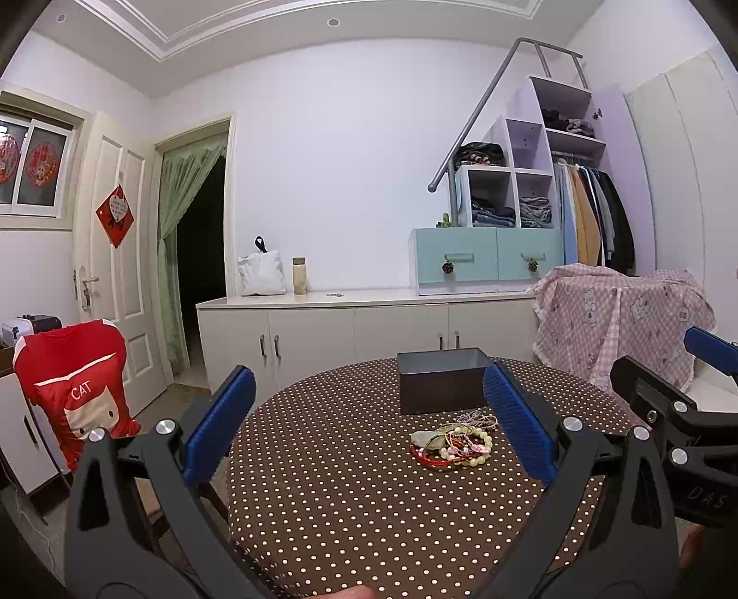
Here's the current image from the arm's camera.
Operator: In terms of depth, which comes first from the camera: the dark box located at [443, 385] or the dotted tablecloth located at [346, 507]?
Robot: the dotted tablecloth
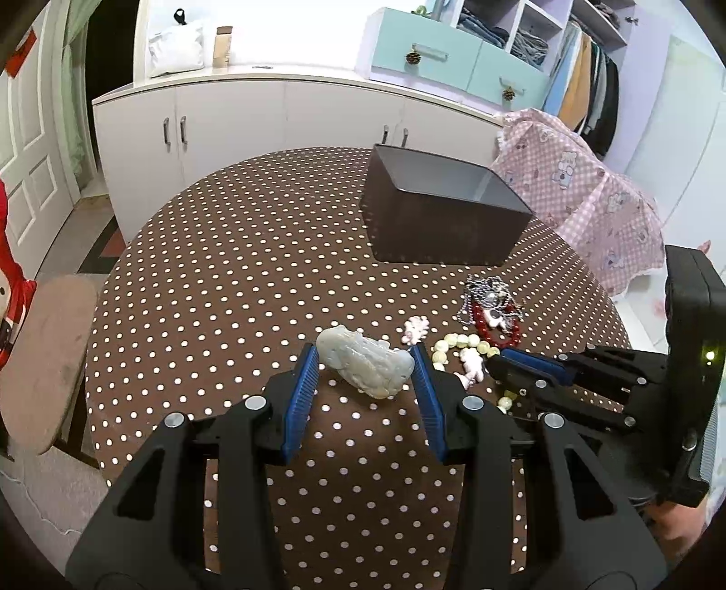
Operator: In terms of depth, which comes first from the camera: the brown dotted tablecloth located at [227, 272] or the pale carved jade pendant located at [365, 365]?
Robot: the pale carved jade pendant
